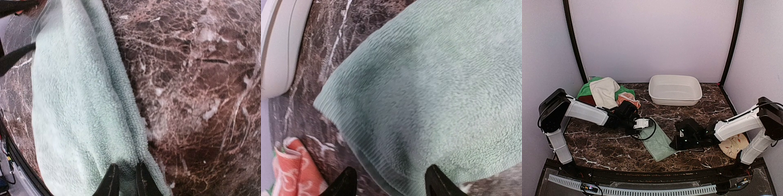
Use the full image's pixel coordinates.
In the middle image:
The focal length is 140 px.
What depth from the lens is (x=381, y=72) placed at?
11.0 centimetres

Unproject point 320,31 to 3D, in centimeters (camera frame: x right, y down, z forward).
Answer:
(-10.2, -10.1, 17.7)

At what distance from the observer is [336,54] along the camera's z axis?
153mm

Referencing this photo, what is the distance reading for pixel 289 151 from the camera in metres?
0.163

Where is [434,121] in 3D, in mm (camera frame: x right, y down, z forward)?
(33, 16, 94)

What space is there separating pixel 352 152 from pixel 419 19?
13.9 centimetres

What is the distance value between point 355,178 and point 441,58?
0.359 ft

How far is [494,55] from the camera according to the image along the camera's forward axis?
0.073 m

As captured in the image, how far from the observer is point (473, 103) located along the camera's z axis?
0.081 metres

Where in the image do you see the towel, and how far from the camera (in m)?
(432, 81), 0.096 m

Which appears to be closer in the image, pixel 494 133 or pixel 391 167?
pixel 494 133

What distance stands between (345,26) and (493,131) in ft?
0.585

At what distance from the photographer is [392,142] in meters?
0.109

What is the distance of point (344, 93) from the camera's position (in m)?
0.115

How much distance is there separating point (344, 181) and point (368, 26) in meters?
0.136

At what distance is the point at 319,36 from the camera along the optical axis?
0.579ft

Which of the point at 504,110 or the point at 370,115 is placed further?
the point at 370,115

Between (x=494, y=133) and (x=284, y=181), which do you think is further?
(x=284, y=181)
